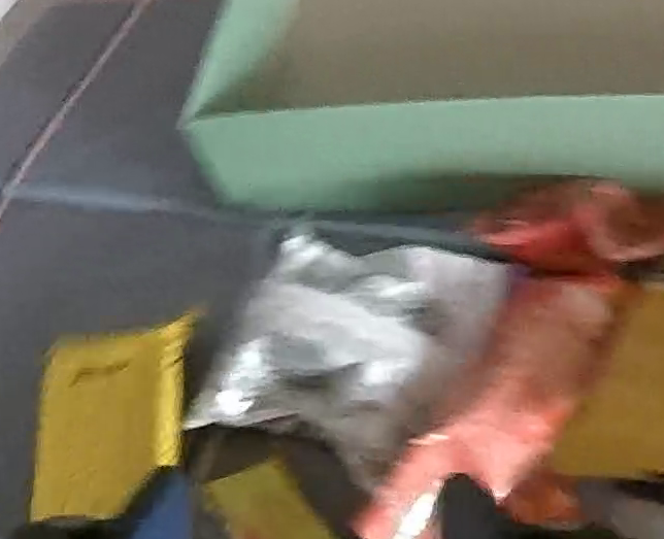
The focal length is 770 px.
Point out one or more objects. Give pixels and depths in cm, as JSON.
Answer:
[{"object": "silver packet", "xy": [334, 356], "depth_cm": 24.2}, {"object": "empty mint-green box", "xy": [643, 139], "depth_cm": 25.1}]

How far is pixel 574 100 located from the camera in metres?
0.243

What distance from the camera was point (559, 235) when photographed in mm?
241

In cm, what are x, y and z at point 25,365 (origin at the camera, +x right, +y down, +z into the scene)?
(-13.0, 4.0, 30.6)

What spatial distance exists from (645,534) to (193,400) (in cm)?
16.5

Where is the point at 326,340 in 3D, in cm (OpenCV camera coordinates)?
(-0.2, 2.2, 24.2)

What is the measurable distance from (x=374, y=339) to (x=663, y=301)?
9.3cm

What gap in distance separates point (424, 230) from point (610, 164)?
0.076 m

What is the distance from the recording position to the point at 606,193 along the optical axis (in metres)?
0.258

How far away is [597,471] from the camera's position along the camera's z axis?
0.631ft

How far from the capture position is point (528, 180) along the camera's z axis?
0.915 feet

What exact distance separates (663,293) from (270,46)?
0.722 feet

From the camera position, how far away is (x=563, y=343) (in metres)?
0.231

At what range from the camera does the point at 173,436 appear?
9.72 inches

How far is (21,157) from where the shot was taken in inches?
15.35

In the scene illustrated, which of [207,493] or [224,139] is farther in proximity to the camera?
[224,139]

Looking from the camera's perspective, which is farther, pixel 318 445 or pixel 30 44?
pixel 30 44

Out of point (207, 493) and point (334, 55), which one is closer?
point (207, 493)
